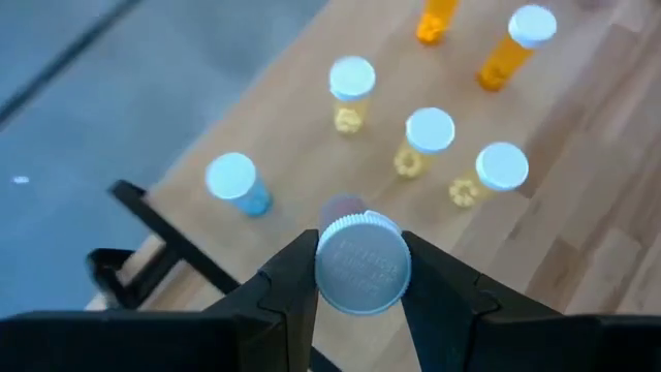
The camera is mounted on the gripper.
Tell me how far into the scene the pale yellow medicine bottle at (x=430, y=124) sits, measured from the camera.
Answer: Around 186 mm.
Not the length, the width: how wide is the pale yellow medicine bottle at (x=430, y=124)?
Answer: Around 22 mm.
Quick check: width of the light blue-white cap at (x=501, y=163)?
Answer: Around 28 mm.
